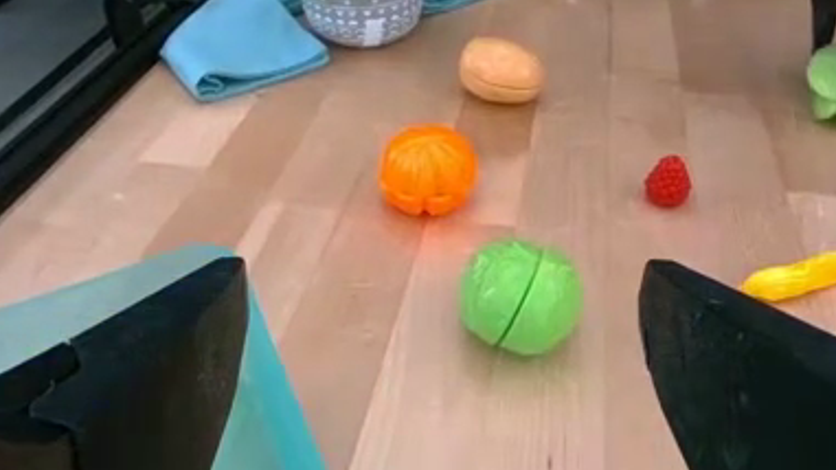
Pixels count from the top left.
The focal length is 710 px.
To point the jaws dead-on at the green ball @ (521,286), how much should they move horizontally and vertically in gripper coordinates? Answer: right: 46 millimeters / down: 87 millimeters
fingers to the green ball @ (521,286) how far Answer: 186 millimeters
